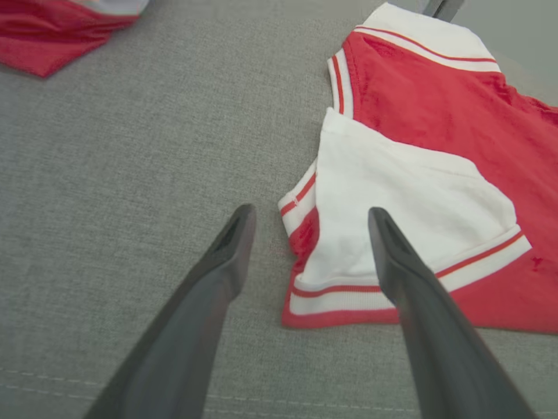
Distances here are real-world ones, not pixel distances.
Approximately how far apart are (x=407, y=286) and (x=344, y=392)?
0.102m

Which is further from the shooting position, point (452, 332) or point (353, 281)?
point (353, 281)

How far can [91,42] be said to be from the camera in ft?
0.601

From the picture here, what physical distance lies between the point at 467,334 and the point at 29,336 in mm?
167

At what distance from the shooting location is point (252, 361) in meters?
0.141

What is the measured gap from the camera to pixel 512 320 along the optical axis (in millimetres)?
170

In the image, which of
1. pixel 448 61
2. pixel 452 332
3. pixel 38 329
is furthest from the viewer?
pixel 448 61

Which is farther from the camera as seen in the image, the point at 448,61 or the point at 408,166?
the point at 448,61

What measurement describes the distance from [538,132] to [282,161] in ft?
0.822

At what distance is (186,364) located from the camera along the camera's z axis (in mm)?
61

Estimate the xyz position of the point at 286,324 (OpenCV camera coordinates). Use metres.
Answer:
(0.004, 0.059, 0.146)

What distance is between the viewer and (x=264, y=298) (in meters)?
0.148

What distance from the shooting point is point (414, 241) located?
0.169 metres

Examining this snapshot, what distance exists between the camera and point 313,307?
14.4 cm

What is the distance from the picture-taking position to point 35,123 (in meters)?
0.157

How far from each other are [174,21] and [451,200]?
24.1 centimetres

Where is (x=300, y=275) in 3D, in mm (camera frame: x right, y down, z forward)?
(11, 34, 146)

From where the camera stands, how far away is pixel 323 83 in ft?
0.714

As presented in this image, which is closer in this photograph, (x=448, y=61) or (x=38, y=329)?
(x=38, y=329)

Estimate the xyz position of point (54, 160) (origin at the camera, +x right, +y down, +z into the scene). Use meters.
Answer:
(-0.115, -0.025, 0.151)

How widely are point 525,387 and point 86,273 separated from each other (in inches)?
10.13

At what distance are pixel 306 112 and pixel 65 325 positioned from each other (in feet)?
0.586

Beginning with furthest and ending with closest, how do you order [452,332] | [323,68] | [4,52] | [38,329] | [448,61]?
[448,61] → [323,68] → [4,52] → [38,329] → [452,332]
